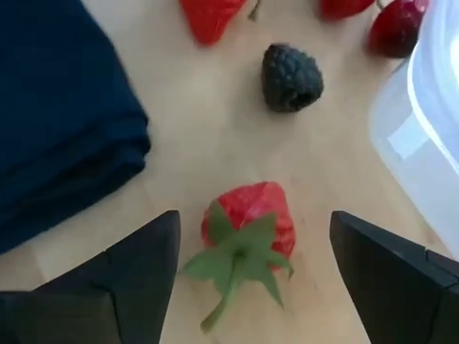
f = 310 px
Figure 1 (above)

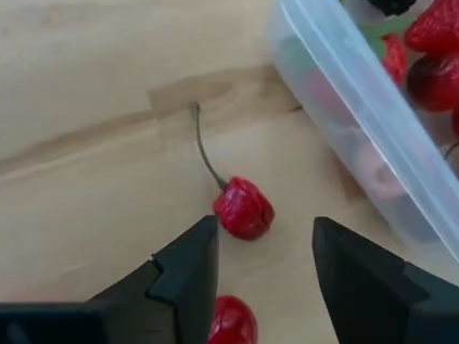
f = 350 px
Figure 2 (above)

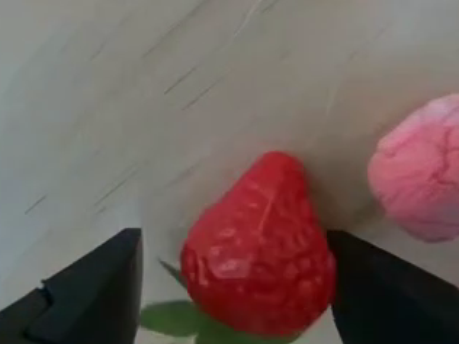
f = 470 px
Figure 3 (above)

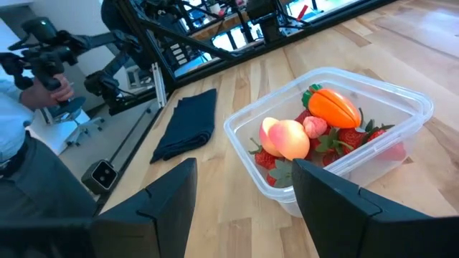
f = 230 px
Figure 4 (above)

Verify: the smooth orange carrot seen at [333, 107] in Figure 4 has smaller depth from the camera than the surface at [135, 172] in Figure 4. yes
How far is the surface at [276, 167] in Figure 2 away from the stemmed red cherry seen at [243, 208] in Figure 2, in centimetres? 2.5 centimeters
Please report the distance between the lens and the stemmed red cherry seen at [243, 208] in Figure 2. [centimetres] 13.0 centimeters
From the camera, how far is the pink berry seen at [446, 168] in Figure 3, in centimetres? 9.2 centimeters
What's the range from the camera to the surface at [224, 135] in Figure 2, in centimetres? 13.9 centimeters
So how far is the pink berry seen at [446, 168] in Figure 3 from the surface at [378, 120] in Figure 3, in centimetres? 1.9 centimeters
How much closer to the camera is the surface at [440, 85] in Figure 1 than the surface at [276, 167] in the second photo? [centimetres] 7.8 centimeters
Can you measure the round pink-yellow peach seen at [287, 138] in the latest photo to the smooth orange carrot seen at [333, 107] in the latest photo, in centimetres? 5.6 centimeters
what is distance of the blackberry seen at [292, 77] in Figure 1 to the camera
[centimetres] 11.3 centimeters
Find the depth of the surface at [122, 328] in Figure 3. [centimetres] 8.6 centimeters
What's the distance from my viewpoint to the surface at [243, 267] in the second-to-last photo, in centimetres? 8.7 centimeters
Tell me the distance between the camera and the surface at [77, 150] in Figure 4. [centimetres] 383.7 centimeters
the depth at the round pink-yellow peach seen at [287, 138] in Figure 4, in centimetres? 24.2 centimeters
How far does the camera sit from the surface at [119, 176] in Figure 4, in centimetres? 47.4 centimeters
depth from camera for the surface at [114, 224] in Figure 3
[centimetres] 12.1 centimeters
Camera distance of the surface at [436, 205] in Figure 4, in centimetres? 19.6 centimeters
